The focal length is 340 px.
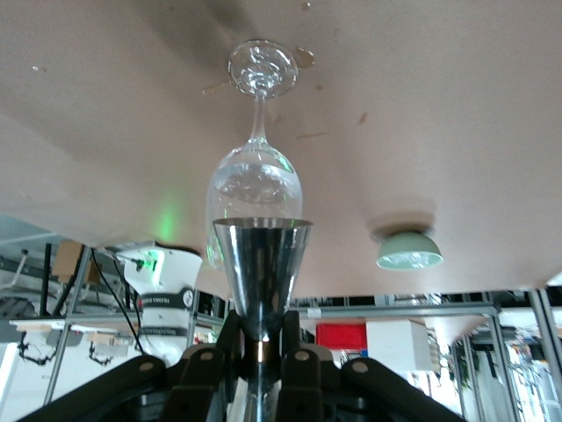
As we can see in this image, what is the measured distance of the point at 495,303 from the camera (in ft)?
5.662

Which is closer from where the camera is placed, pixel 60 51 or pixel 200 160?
pixel 60 51

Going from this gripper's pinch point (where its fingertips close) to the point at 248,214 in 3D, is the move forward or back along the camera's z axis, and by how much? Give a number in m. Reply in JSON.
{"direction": "forward", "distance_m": 0.110}

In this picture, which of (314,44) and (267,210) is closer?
(267,210)

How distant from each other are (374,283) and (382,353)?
1068mm

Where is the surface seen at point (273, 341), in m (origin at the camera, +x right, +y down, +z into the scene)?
(-0.004, 0.054, 0.144)

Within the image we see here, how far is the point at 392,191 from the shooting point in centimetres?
55.4

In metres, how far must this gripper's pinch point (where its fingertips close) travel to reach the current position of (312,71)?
0.267

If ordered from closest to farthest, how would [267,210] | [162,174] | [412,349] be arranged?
1. [267,210]
2. [162,174]
3. [412,349]

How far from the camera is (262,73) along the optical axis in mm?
334

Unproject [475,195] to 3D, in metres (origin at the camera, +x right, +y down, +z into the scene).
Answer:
(0.319, -0.032, 0.563)

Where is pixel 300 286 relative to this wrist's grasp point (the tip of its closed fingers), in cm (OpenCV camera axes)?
(7.1, 19.3, 105.5)

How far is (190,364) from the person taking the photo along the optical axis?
11.3 centimetres

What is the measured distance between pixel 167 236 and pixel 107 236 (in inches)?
5.80

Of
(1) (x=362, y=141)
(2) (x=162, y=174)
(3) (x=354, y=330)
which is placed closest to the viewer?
(1) (x=362, y=141)

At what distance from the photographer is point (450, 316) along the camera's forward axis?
184.0 centimetres

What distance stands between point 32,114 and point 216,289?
99.8cm

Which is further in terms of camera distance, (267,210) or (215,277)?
(215,277)

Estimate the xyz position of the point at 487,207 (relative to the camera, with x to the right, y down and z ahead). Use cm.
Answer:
(36.2, -1.4, 60.0)

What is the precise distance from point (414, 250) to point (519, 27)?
18.03 inches

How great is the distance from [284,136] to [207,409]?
0.376 m

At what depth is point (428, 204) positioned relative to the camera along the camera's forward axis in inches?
23.43

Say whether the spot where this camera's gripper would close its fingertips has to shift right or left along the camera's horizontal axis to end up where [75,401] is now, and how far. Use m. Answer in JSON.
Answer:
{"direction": "left", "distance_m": 0.048}

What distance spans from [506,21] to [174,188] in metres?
0.479

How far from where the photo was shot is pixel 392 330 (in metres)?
2.019

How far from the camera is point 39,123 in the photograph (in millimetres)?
415

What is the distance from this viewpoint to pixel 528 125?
1.304 feet
